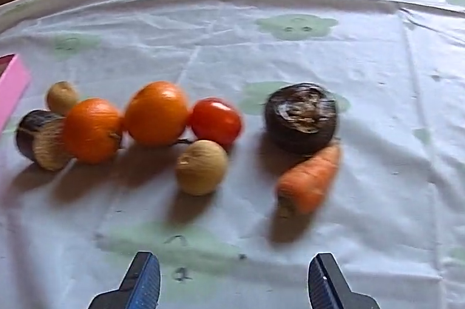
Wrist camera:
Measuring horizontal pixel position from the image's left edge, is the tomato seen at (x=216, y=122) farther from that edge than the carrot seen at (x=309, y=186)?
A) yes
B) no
B
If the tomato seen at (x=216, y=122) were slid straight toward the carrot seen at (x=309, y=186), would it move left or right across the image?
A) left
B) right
B
